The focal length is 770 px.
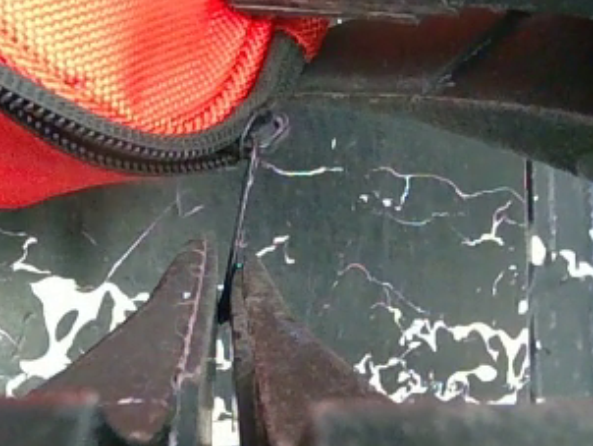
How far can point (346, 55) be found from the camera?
0.162 m

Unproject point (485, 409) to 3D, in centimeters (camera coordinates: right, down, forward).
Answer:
(0.8, 0.8, 3.6)

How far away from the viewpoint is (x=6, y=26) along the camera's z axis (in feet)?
0.357

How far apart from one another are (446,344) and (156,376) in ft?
0.863

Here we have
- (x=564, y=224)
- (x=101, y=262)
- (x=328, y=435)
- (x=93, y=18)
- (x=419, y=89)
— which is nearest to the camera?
(x=328, y=435)

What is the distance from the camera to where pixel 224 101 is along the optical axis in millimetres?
141

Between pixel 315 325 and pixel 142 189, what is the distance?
0.283 feet

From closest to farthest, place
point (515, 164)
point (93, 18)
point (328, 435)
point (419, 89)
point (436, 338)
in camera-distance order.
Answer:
point (328, 435)
point (93, 18)
point (419, 89)
point (436, 338)
point (515, 164)

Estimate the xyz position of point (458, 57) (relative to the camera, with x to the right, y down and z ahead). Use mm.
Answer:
(31, -32, 151)

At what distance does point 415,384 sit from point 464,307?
0.045 metres

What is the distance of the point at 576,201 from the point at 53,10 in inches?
14.03

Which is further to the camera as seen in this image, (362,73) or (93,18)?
(362,73)

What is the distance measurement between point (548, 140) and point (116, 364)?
3.48 inches

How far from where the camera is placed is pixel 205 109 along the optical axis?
13.8 centimetres

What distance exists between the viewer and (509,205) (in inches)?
14.72

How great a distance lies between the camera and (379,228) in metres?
0.309

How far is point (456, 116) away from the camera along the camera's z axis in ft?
0.488

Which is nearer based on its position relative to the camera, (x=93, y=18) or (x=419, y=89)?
(x=93, y=18)

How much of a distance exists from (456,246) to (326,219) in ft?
0.265

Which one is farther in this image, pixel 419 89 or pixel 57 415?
pixel 419 89

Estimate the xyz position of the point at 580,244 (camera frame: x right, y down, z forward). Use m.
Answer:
(0.149, 0.011, 0.420)

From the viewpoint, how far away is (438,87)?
0.149m

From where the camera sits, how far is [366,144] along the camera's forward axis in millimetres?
306
